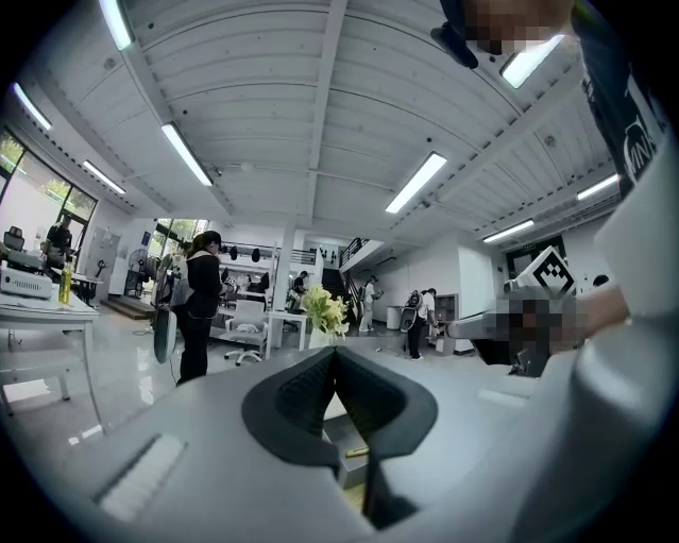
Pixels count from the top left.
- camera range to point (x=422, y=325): 119.5 inches
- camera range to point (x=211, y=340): 96.8 inches
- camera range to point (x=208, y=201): 114.5 inches
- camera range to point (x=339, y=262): 197.9 inches
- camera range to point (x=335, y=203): 125.1 inches
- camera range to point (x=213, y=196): 99.5 inches
